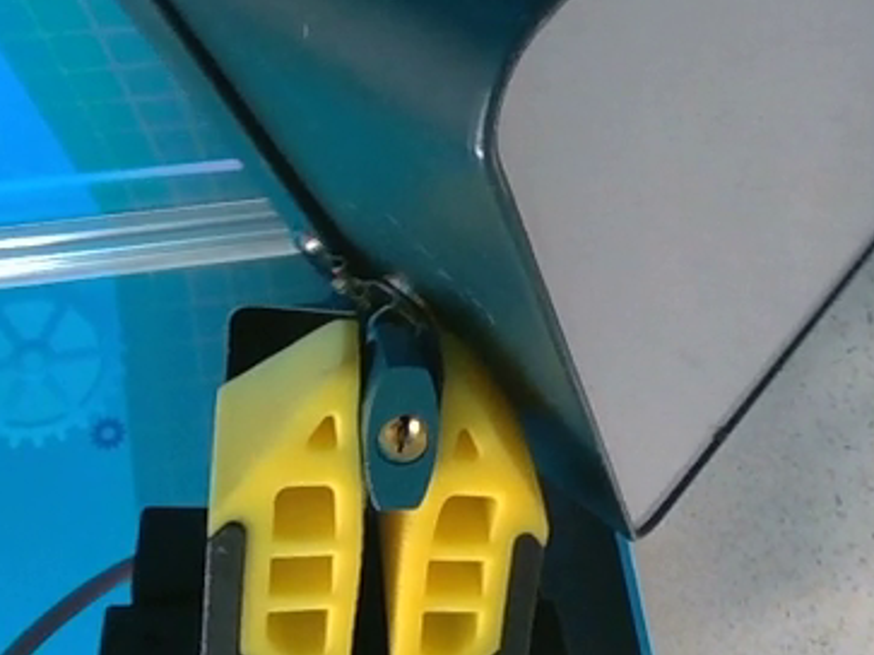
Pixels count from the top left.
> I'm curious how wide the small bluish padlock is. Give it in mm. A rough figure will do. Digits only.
12
